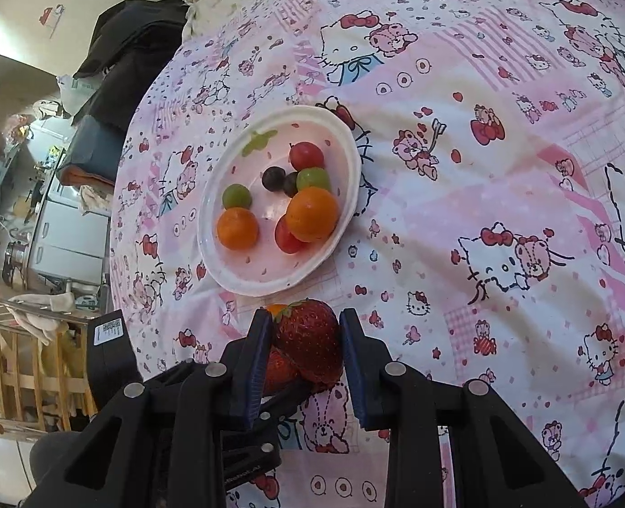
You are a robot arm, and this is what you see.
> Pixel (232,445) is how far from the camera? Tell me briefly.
Around 5.5 in.
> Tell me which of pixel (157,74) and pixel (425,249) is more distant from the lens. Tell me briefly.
That would be pixel (157,74).
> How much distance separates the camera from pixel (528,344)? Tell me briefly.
4.6 in from the camera.
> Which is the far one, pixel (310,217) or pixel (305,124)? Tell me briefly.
Pixel (305,124) is the farther one.
